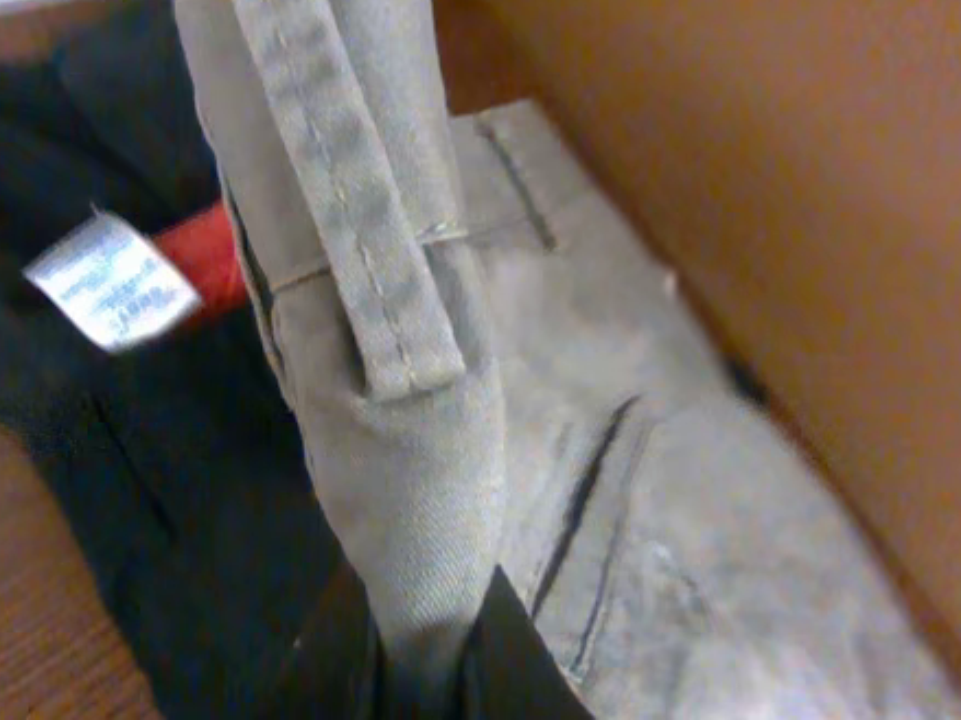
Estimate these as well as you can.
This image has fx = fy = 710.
Query: Does the white label exceed the width that fits between gripper fingers opened to 2 centimeters? (Y/N)
Result: Y
Query: Picture the camera frozen in place: which way must the white label move to reach the horizontal centre of the image?
Result: Right
